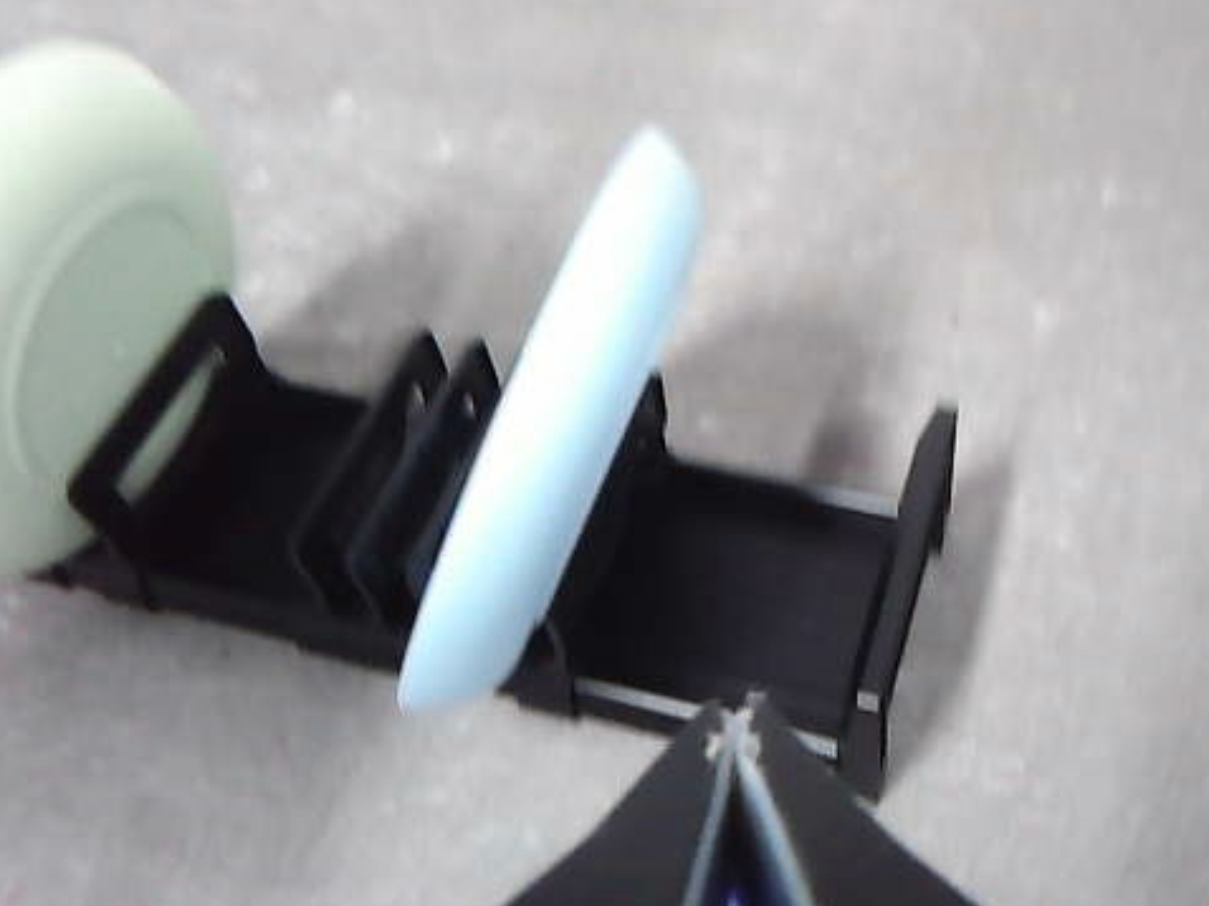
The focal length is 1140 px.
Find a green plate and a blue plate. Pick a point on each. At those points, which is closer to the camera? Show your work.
Green plate: pixel (56, 292), depth ≈ 37.7 cm
Blue plate: pixel (552, 426), depth ≈ 28.2 cm
Compare the depths: 28.2 < 37.7
Answer: blue plate
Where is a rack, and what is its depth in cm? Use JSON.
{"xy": [742, 570], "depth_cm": 45.0}
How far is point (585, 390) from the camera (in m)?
0.29
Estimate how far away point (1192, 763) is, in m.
0.39
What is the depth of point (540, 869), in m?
0.40
